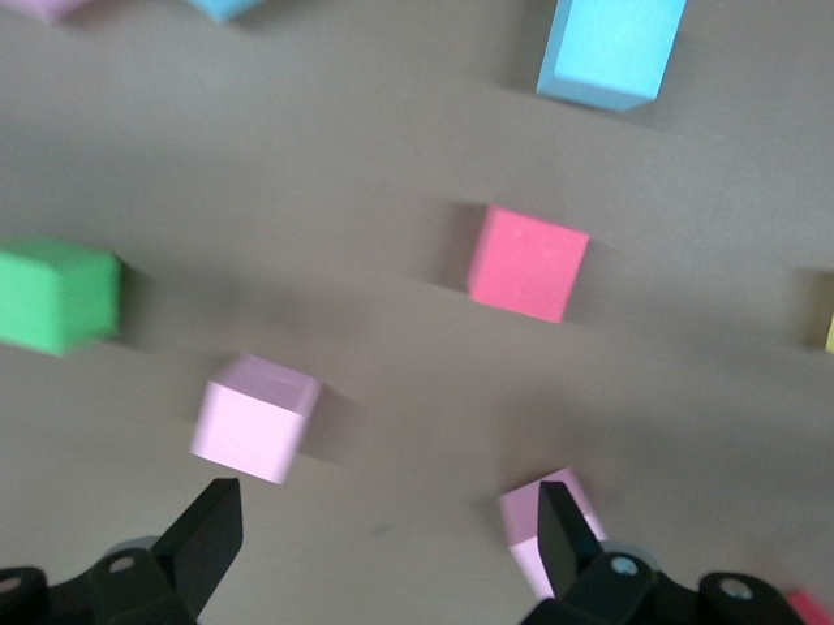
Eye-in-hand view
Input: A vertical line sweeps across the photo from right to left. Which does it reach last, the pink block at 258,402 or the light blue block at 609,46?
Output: The pink block
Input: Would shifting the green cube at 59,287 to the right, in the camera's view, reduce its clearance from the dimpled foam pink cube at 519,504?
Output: Yes
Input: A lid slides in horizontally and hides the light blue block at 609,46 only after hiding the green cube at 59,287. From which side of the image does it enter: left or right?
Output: Left
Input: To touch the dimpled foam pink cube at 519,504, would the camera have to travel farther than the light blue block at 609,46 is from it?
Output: Yes
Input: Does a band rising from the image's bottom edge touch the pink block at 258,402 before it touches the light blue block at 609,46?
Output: Yes
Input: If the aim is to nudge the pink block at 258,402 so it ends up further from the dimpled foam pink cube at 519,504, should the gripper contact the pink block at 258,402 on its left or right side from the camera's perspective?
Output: Right
